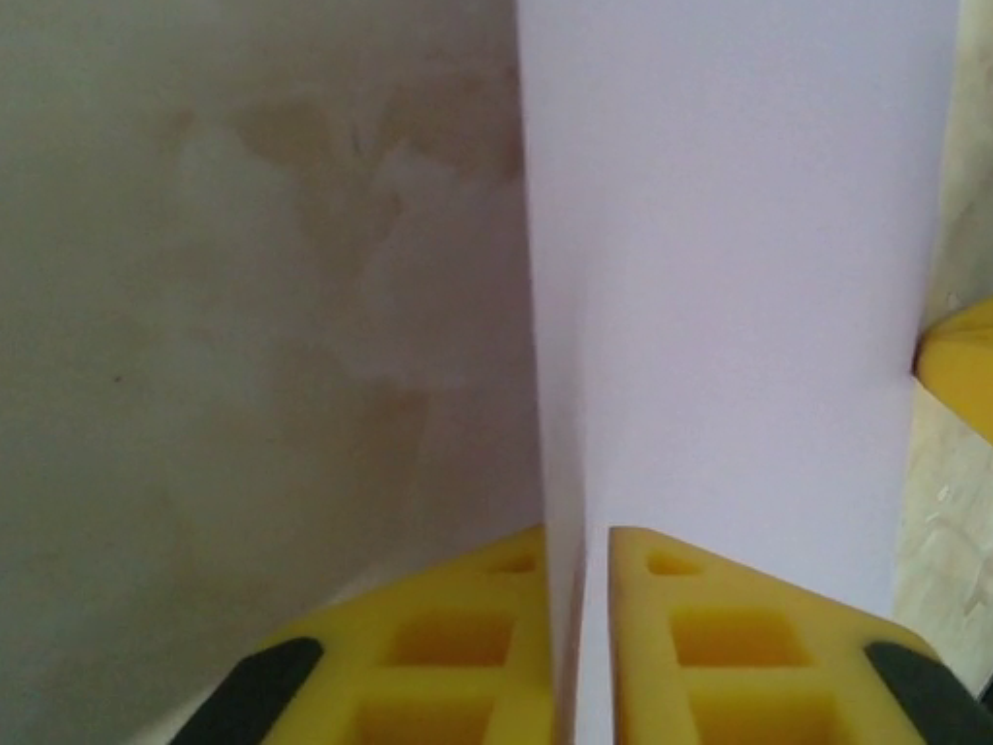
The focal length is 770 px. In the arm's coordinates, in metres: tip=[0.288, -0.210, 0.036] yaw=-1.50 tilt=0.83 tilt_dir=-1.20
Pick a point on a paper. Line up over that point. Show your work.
Paper: pixel (739, 47)
Going straight down, the gripper lands at: (474, 497)
Error right in the picture ~ 0.058 m
Error up in the picture ~ 0.064 m
Picture right, in the arm's axes = (cos(yaw), sin(yaw)) = (cos(-1.50), sin(-1.50)) = (0.071, -0.997)
Picture up, in the arm's axes = (-sin(yaw), cos(yaw)) = (0.997, 0.071)
Move = error right * picture right + error up * picture up = 0.058 * (0.071, -0.997) + 0.064 * (0.997, 0.071) = (0.068, -0.053) m
Goal = tip + move = (0.288, -0.210) + (0.068, -0.053) = (0.356, -0.263) m
Length of the move = sqrt(0.068**2 + (-0.053)**2) = 0.086 m
Already lined up (within 0.02 m)? 0.086 >= 0.02, so no
